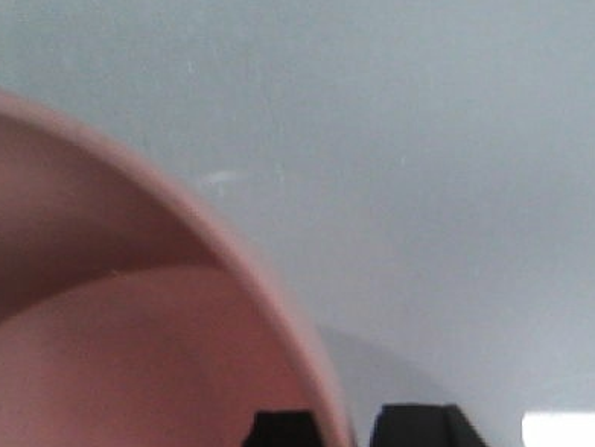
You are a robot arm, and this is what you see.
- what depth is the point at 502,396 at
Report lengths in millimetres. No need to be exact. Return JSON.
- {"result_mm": 190}
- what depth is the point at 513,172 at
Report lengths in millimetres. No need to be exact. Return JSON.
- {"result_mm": 192}
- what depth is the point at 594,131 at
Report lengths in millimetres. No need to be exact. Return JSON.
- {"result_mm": 189}
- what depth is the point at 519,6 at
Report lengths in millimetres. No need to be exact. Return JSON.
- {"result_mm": 193}
